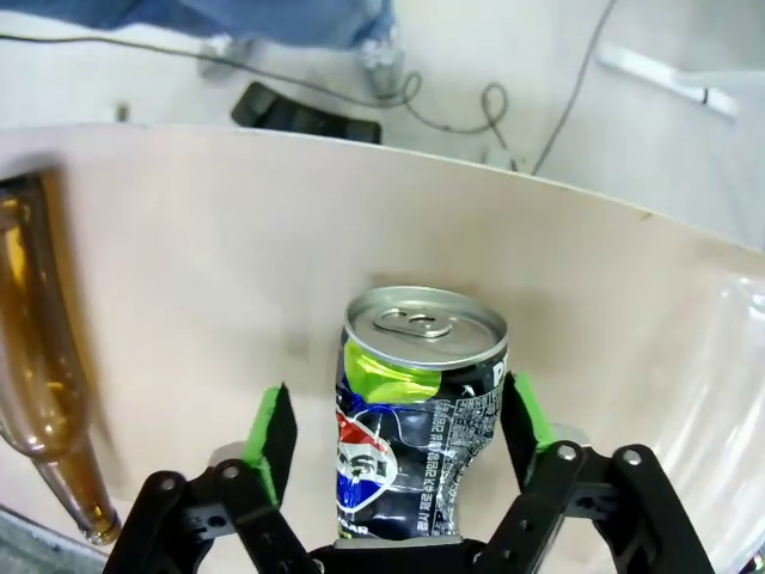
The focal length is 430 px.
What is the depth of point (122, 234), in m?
0.12
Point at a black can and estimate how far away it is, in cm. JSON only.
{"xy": [418, 407], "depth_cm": 10.7}
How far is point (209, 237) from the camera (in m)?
0.12
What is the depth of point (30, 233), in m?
0.11
